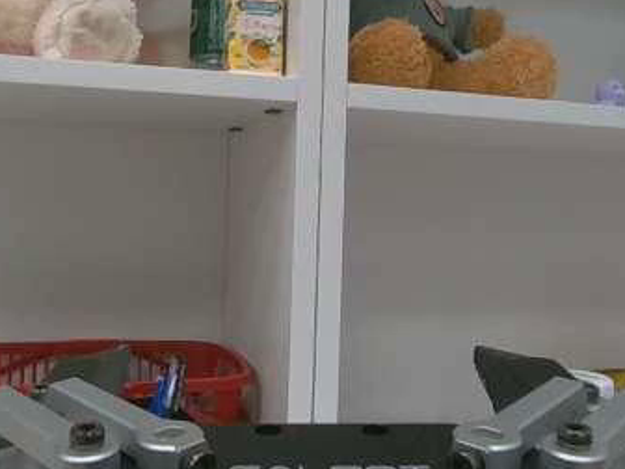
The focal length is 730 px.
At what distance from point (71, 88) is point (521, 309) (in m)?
0.590

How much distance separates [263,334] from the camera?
0.601 meters

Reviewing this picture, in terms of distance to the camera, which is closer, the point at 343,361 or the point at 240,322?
the point at 240,322

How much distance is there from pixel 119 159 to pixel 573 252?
1.769 feet

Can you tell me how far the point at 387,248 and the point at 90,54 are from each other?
0.418 metres

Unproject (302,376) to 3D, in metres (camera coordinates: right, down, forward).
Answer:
(-0.008, 0.102, 0.532)

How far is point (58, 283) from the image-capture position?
2.293 ft

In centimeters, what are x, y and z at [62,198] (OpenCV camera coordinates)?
(-24.4, -3.5, 69.7)

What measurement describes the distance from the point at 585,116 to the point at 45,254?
0.502 meters

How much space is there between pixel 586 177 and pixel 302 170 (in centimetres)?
49.4

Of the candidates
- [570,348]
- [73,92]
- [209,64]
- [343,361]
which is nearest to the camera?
[73,92]

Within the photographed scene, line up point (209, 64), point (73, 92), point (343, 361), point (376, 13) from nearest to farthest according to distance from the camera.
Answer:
1. point (73, 92)
2. point (209, 64)
3. point (376, 13)
4. point (343, 361)

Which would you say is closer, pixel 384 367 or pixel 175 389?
pixel 175 389

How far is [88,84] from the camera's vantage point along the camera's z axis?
0.475 m

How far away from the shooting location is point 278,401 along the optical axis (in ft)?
1.824

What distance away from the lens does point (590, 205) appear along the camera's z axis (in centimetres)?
89.3

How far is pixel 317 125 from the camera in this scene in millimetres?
529

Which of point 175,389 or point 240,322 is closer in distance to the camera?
point 175,389

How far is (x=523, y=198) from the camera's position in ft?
2.834

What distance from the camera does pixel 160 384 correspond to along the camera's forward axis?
527 millimetres

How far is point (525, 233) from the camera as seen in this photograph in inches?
34.10

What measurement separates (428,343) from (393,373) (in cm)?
5.3

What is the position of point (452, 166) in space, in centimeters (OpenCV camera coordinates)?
(15.7, -7.7, 83.2)
